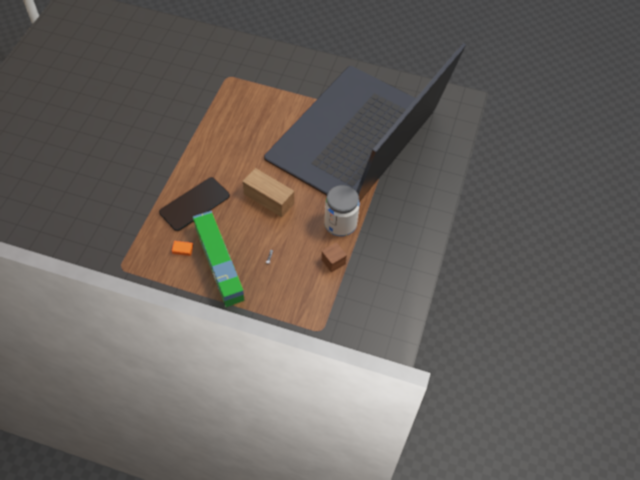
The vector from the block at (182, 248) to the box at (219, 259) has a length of 0.10 metres.
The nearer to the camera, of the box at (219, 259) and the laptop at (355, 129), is the box.
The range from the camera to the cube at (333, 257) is 1.49 metres.
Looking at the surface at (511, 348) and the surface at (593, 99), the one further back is the surface at (593, 99).
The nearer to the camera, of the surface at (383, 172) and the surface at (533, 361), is the surface at (383, 172).
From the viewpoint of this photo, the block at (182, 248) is 1.52 metres away.
